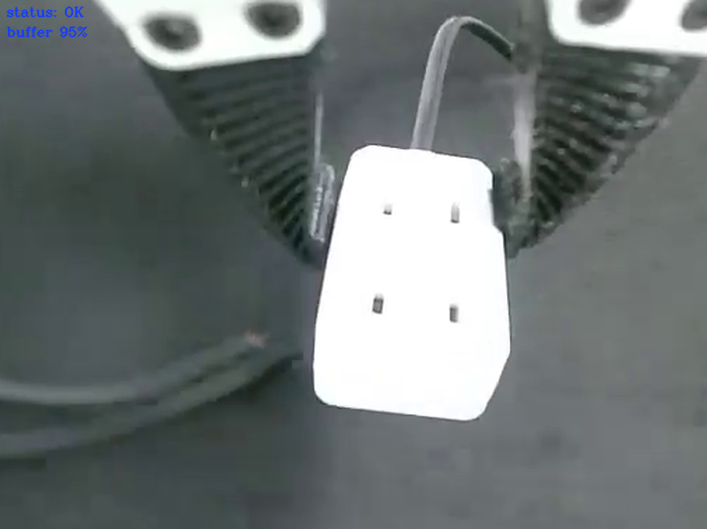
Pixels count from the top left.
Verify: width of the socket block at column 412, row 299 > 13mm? yes
